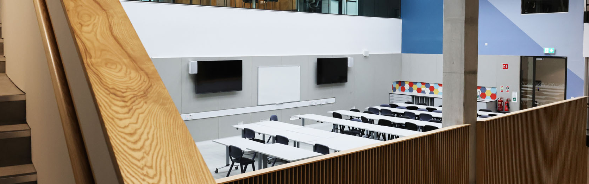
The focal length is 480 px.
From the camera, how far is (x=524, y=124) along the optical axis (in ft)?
19.8

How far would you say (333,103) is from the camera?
1417 cm

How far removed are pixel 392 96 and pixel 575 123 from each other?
349 inches

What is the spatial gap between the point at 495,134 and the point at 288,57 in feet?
26.0

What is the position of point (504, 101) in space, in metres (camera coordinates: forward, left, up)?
(13.87, -6.08, -0.28)

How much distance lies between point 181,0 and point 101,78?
10155mm

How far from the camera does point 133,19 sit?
1009 centimetres

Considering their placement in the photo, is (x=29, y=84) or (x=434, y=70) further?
(x=434, y=70)

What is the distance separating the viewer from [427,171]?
455 cm

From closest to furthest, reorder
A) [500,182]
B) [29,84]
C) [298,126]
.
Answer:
[29,84] < [500,182] < [298,126]

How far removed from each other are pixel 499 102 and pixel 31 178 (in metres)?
13.9

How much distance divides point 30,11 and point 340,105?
1277cm

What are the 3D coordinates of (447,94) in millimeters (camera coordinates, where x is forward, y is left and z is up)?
(5578, -1786, -33)

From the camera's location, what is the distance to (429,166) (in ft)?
15.0

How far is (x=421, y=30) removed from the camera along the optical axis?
618 inches

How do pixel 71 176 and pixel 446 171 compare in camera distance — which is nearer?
pixel 71 176

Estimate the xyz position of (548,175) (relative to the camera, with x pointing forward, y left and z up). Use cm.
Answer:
(680, -360, -118)

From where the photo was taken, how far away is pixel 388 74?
52.4 feet

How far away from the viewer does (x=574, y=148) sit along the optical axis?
7643 mm

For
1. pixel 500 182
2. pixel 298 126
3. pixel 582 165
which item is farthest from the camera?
pixel 298 126

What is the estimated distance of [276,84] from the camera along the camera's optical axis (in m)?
12.7

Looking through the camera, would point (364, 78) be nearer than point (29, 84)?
No

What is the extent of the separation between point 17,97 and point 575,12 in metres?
13.6
